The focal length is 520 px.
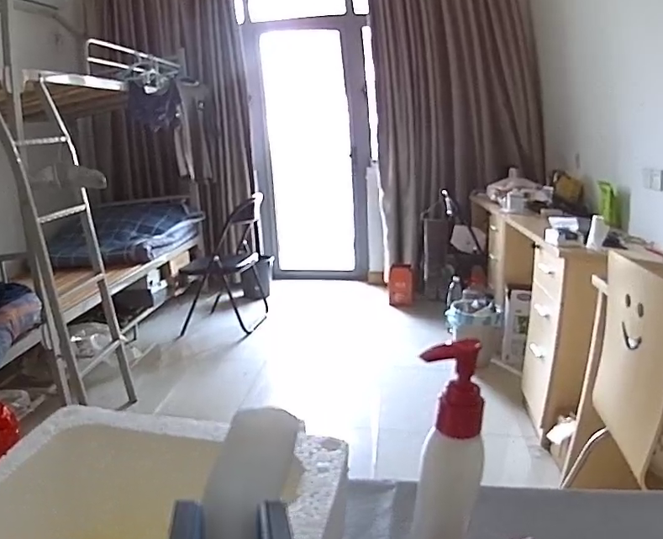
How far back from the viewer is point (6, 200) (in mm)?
2818

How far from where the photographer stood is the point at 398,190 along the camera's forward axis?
363.7cm

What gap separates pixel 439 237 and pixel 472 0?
179.8 centimetres

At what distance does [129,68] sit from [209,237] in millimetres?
1509

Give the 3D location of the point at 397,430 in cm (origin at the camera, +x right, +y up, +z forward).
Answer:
(26.8, -61.6, 194.1)

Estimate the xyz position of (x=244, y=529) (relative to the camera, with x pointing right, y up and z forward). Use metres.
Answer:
(-0.020, -0.062, 0.111)

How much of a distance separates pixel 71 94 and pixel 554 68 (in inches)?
113.03

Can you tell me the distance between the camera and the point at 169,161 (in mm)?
3722

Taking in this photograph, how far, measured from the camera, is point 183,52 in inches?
137.66

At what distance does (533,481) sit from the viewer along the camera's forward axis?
5.268ft

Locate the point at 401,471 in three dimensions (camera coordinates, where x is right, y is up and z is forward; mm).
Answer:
(259, -679, 1678)

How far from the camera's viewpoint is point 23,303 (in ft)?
5.49

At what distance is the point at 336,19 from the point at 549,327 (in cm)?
281.5

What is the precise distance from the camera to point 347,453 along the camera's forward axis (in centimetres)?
23.0

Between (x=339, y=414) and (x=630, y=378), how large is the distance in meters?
1.29

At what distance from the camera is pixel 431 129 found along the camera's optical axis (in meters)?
3.52

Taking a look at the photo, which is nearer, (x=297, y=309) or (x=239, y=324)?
(x=239, y=324)

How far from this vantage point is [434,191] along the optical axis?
11.785ft

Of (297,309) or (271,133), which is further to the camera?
(271,133)

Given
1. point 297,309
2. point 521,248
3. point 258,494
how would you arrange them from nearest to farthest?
point 258,494 < point 521,248 < point 297,309

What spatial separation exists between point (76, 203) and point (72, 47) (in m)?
2.40

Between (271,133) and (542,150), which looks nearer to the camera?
(542,150)

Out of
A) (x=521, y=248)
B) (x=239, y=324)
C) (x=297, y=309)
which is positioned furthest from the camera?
(x=297, y=309)
